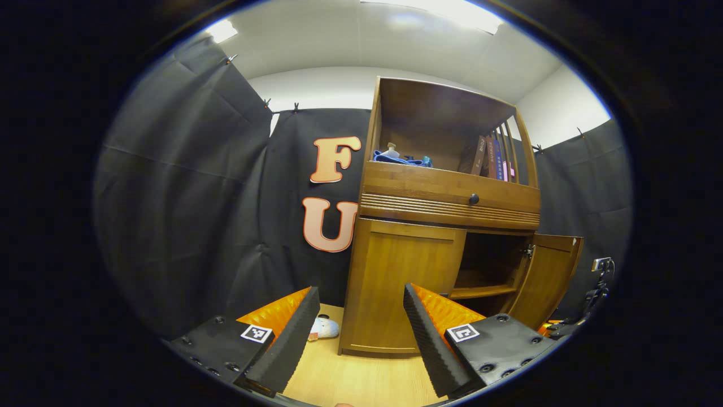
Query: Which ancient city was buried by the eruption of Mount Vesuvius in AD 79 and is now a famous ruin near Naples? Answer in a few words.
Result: Pompeii
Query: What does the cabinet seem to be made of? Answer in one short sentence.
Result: It seems to be made of wood.
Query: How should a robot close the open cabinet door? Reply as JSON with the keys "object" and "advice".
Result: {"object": "open cabinet door", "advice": "Check that nothing is in the way, then push gently on the outer face near the free edge and swing it slowly on its hinges until it shuts."}
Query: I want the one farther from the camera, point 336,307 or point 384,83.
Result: point 336,307
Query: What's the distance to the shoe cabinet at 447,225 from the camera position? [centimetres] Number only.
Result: 40.8
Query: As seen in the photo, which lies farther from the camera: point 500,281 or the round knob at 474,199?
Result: point 500,281
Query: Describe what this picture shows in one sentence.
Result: A two-jawed gripper faces a wooden cabinet with one lower door open and books on its upper shelf, next to a black curtain with the large letters F and U on it.
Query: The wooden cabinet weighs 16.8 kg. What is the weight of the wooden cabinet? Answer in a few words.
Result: 16.8 kg
